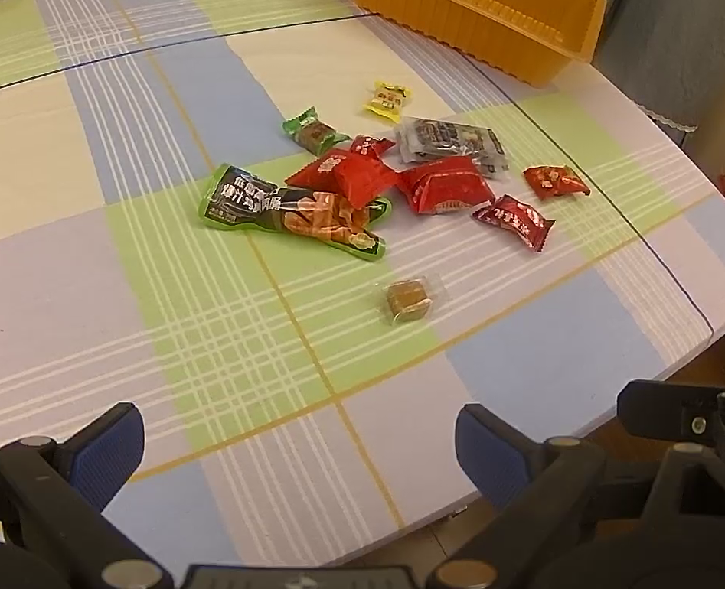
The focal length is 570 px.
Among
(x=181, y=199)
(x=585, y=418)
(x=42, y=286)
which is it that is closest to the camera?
(x=42, y=286)

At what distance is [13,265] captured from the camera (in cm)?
29.4

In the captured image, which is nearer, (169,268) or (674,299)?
(169,268)

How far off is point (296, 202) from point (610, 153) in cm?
32.0

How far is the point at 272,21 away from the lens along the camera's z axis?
502 millimetres

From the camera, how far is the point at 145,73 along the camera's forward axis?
42.0cm

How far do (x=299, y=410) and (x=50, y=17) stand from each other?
0.452 metres

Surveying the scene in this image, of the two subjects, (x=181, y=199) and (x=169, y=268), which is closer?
(x=169, y=268)

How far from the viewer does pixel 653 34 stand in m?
1.216

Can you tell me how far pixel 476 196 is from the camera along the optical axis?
0.375m

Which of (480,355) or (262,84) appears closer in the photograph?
(480,355)

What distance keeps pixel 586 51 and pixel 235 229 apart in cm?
36.6

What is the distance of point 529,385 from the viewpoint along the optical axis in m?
0.323

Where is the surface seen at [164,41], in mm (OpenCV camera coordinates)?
(-171, -225, 450)

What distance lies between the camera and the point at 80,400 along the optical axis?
0.260m

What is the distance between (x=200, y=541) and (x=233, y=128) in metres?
0.288

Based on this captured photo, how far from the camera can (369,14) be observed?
0.546 metres

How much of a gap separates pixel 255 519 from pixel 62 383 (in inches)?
4.74

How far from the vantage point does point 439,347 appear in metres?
0.326

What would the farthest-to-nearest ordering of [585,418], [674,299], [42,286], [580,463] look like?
[674,299] > [585,418] > [42,286] > [580,463]

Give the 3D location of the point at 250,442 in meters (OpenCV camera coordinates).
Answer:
(-0.054, 0.073, 0.270)

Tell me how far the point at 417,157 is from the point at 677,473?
1.136 ft

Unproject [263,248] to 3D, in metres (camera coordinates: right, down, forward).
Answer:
(-0.059, -0.028, 0.341)
